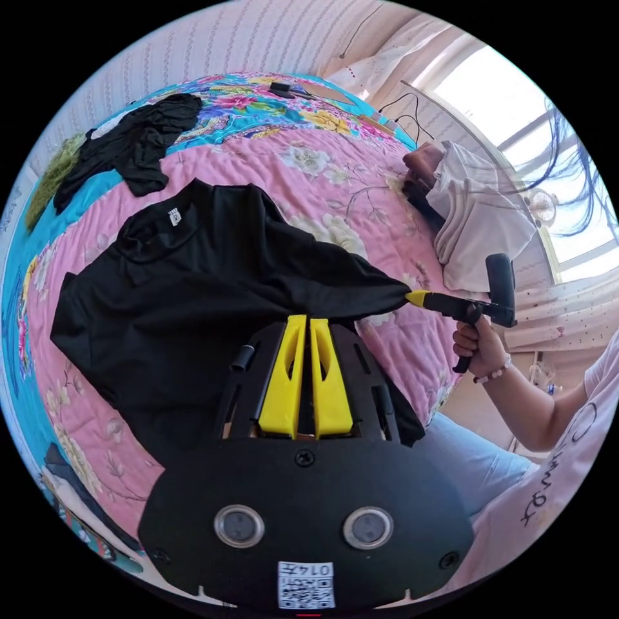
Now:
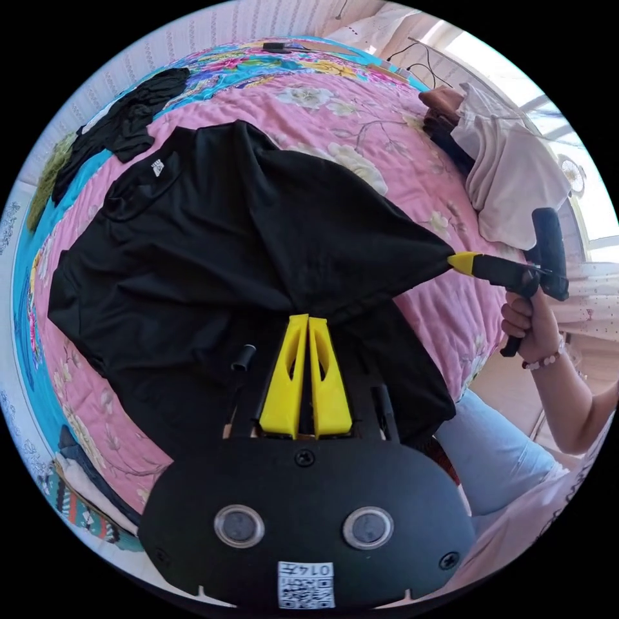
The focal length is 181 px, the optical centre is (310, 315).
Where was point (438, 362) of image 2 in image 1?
[407, 394]
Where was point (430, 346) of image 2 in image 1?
[399, 382]
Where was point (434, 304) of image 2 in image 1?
[401, 349]
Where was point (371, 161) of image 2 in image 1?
[356, 232]
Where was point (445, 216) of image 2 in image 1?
[413, 276]
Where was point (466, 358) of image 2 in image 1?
[431, 389]
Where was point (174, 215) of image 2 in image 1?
[192, 269]
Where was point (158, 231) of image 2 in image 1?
[177, 282]
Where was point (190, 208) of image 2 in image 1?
[208, 266]
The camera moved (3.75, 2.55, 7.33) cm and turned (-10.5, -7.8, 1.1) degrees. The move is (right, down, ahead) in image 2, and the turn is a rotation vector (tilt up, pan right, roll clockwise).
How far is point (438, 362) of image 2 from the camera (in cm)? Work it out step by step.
In image 1: (407, 394)
Lens distortion: too large to triangulate
Estimated depth ≈ 27.9 cm
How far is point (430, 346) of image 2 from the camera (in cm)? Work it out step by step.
In image 1: (399, 382)
Lens distortion: too large to triangulate
Estimated depth ≈ 27.6 cm
